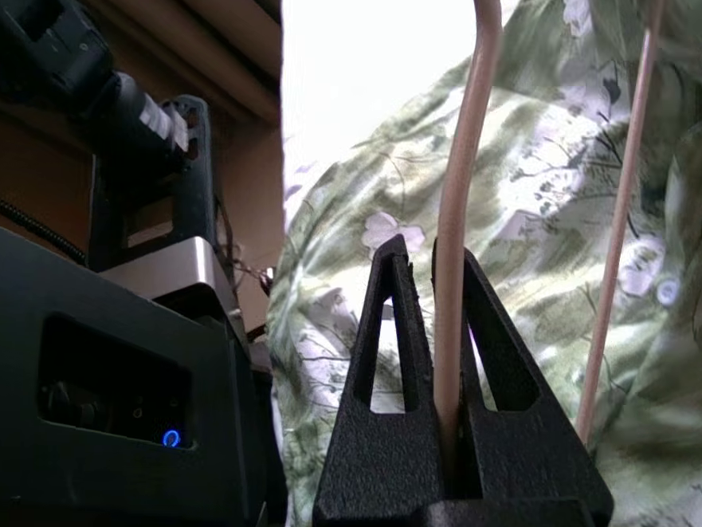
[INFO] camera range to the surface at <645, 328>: 10.4 inches.
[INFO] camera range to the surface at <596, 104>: 13.3 inches.
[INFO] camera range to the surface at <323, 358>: 14.7 inches.
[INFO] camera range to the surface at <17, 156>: 59.3 inches.
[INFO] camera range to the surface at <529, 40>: 14.8 inches.
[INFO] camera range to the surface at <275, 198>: 60.3 inches.
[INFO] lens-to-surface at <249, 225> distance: 60.7 inches.
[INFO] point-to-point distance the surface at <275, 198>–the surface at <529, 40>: 47.7 inches.
